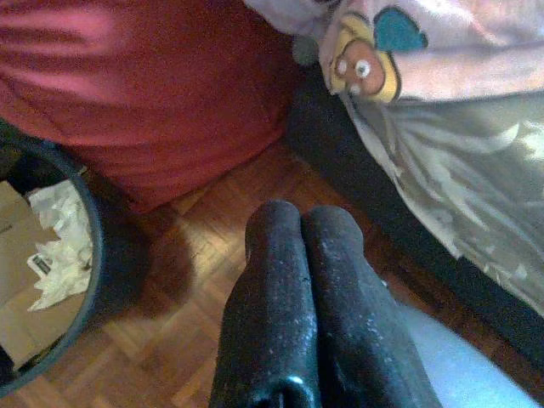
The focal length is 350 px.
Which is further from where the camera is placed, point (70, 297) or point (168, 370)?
point (168, 370)

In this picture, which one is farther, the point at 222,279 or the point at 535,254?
the point at 222,279

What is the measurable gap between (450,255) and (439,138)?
0.240m

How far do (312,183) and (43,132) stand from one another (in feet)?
1.519

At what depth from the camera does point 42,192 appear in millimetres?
472

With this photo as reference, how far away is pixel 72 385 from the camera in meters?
0.611

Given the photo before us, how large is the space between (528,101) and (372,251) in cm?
41.7

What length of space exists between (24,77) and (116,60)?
7.7cm

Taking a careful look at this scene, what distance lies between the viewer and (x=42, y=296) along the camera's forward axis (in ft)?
1.675

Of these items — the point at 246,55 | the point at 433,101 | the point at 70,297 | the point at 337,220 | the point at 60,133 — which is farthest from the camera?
the point at 70,297

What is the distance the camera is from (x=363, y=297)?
6.1 centimetres

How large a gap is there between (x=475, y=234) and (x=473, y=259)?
0.058 metres

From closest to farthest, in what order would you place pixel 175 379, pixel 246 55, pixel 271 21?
pixel 271 21 < pixel 246 55 < pixel 175 379

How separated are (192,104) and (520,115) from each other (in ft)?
1.159

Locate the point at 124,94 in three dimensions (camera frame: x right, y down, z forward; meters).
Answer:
(-0.155, -0.116, 0.359)

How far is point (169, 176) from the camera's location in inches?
22.44

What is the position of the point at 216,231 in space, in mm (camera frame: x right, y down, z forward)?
(-109, 53, 675)

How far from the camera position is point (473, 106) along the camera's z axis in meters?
0.305

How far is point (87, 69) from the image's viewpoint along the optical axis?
314mm

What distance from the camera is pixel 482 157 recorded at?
33.2cm

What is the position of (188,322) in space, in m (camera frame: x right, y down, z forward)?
(-0.157, 0.221, 0.641)

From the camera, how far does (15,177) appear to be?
48.4 centimetres

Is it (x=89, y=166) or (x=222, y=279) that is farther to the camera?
(x=222, y=279)
